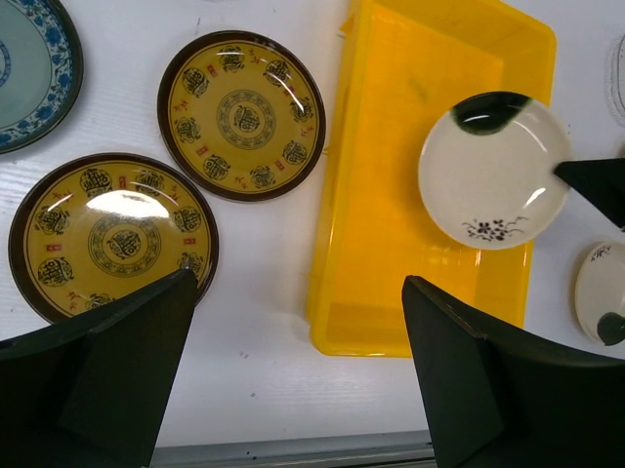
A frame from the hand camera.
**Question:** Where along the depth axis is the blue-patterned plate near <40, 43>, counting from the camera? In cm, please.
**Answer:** 28.9 centimeters

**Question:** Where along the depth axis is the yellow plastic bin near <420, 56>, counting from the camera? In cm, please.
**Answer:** 42.7 centimeters

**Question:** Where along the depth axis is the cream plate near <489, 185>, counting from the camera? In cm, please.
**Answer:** 38.0 centimeters

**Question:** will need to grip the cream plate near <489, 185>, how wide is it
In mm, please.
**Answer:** 133 millimeters

